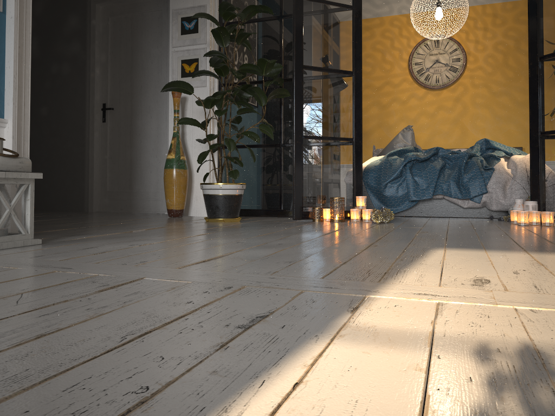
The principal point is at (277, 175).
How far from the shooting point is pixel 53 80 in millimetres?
5295

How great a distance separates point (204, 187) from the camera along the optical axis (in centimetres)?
361

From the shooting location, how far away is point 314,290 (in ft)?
3.91

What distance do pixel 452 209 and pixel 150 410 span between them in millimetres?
4030

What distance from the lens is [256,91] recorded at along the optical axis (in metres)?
3.84

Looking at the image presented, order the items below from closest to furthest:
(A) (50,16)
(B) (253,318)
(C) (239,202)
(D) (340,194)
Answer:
(B) (253,318), (C) (239,202), (D) (340,194), (A) (50,16)

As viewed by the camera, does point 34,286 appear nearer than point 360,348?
No

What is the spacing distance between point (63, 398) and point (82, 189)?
193 inches

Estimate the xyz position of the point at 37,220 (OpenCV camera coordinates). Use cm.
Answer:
(-187, 35, 373)

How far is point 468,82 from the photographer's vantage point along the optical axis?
6.22 m

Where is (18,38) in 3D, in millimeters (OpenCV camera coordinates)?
(-1311, -692, 2429)

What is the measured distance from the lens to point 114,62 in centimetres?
518

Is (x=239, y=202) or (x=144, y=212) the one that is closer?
(x=239, y=202)

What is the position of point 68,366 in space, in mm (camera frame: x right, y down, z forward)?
(-297, 273, 683)

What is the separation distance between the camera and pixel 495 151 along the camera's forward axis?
4.42m

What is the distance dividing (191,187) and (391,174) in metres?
1.82

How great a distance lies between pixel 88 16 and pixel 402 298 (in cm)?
508

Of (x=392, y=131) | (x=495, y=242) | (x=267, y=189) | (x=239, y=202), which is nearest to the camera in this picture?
(x=495, y=242)

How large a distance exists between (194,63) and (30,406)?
160 inches

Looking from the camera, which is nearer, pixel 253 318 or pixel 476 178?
pixel 253 318

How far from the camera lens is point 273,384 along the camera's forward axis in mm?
622

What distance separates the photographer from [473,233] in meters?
2.75

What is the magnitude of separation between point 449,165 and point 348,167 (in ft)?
3.51
